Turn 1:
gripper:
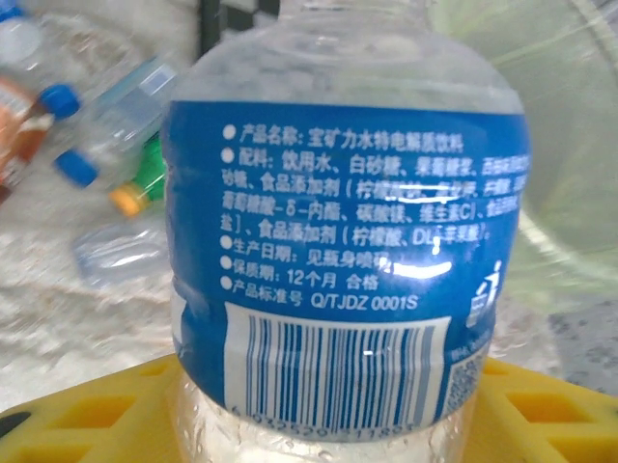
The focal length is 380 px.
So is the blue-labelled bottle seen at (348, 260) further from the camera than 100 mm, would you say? no
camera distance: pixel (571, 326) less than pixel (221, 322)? no
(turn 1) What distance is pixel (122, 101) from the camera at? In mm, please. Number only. 340
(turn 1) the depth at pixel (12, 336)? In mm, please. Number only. 307
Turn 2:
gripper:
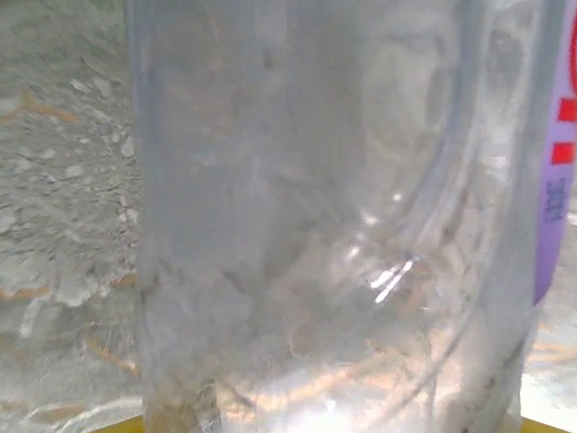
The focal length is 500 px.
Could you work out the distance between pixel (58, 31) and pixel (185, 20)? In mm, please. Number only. 60
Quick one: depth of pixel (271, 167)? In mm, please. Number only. 83
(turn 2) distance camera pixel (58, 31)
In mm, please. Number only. 135
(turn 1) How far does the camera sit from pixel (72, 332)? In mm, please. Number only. 327
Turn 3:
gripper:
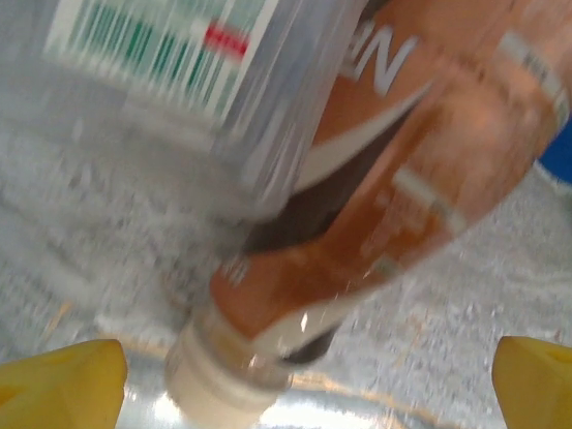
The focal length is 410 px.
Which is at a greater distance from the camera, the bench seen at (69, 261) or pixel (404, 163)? bench seen at (69, 261)
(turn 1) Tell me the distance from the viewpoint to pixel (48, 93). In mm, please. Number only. 327
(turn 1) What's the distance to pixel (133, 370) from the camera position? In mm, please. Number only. 81
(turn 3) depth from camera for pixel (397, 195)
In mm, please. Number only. 81
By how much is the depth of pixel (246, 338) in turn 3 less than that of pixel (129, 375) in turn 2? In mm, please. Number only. 44
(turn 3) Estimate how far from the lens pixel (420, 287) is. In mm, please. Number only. 144
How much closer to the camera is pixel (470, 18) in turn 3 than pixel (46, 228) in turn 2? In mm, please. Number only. 65
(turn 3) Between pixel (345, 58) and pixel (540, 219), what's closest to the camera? pixel (345, 58)
